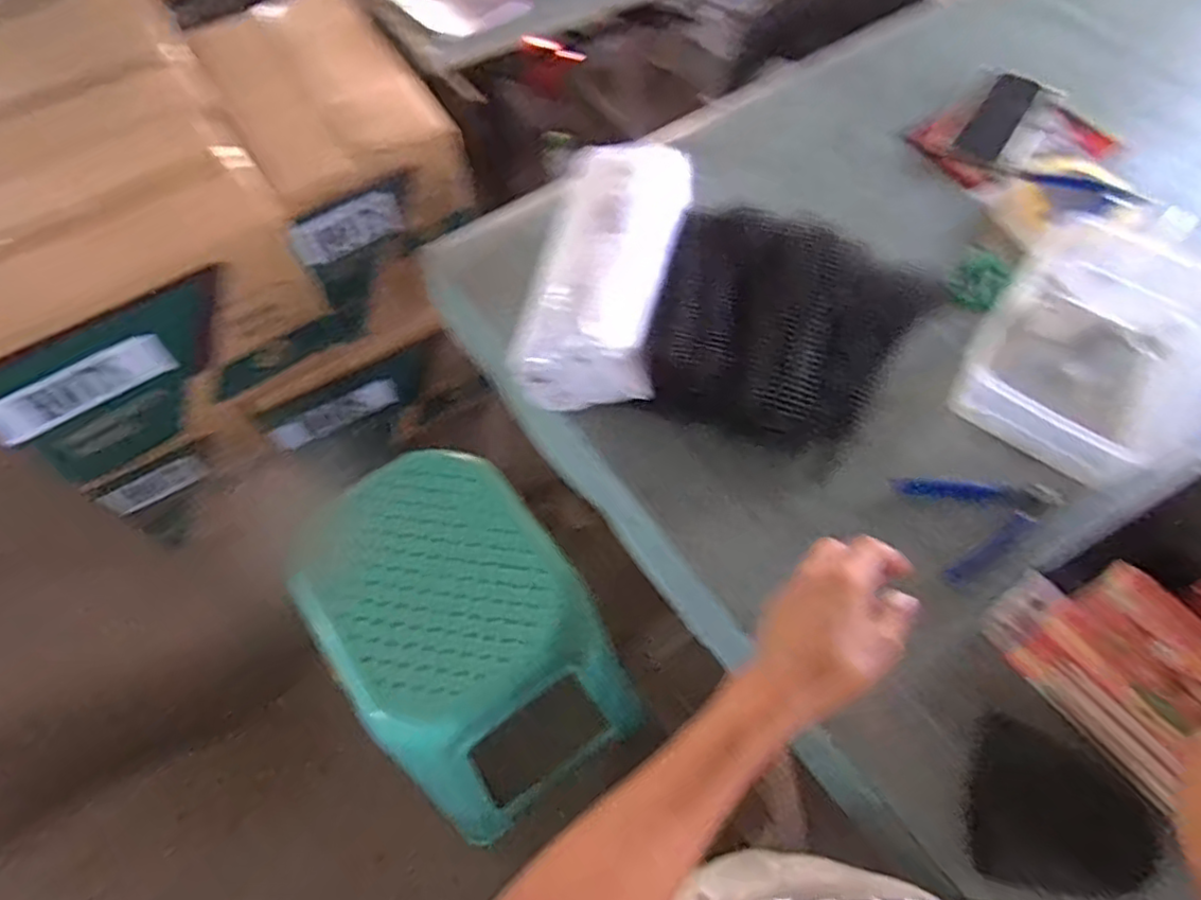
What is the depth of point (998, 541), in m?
0.55
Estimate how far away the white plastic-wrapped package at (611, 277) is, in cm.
61.2
